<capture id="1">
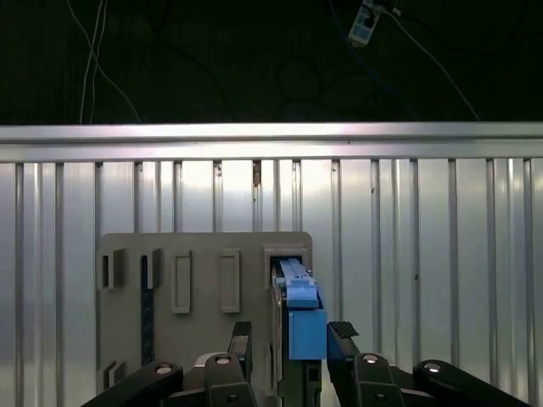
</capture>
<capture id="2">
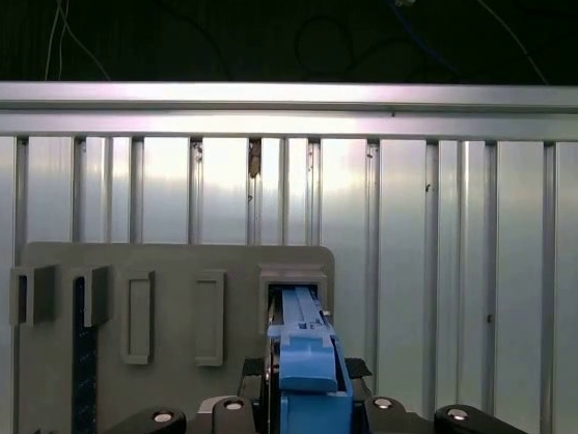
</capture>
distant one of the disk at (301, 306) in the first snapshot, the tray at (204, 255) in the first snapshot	The tray
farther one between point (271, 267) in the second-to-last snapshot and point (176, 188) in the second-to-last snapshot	Point (176, 188) in the second-to-last snapshot
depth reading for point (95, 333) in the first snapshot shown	33.3 cm
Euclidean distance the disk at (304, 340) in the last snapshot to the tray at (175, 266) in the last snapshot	15.3 cm
